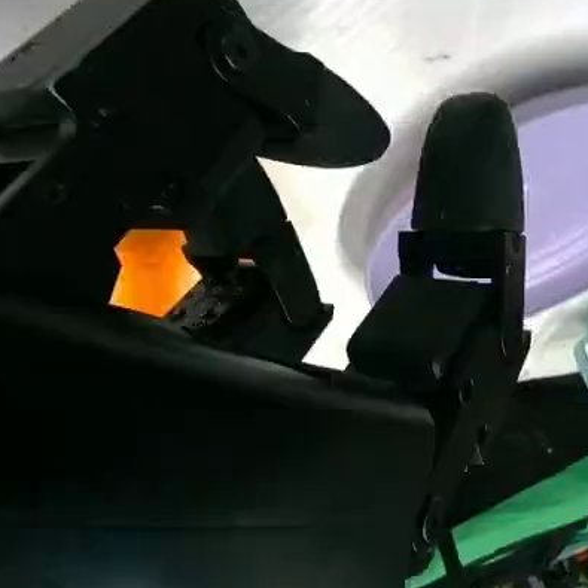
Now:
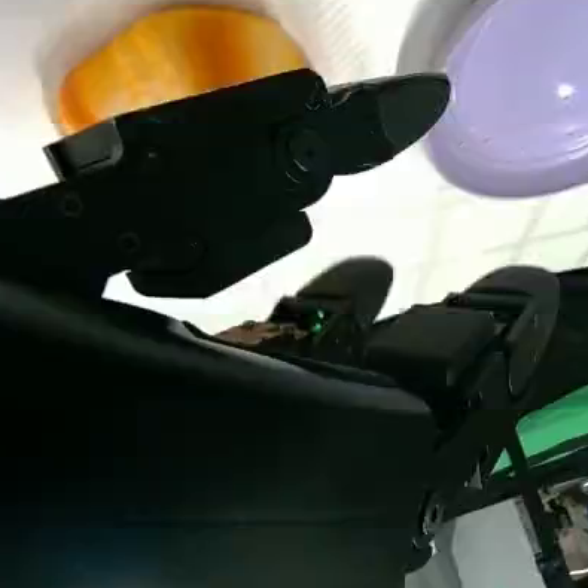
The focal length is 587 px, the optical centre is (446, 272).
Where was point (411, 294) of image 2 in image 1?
hidden
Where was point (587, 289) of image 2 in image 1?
[528, 389]
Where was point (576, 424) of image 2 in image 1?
[517, 529]
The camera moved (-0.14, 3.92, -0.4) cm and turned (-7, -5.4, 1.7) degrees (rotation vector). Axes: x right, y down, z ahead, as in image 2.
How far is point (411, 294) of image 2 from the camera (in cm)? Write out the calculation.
Match in image 1: hidden, so can't triangulate
Depth: about 52.7 cm
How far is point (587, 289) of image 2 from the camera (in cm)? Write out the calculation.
Match in image 1: (528, 389)
Lens distortion: small
Without the rotation = (528, 389) rotated by (7, 5.4, -1.7) degrees = (586, 314)
Parallax in y = 314 - 289 = 25 px
Pixels from centre = 314 - 272 = 42 px
Depth = (focal length * move down - pixels from centre * move ahead) / parallax = (587 * 3.92 - 42 * (-0.4)) / 25 = (2301.04 - (-16.8)) / 25 = 2317.84 / 25 = 92.7 cm
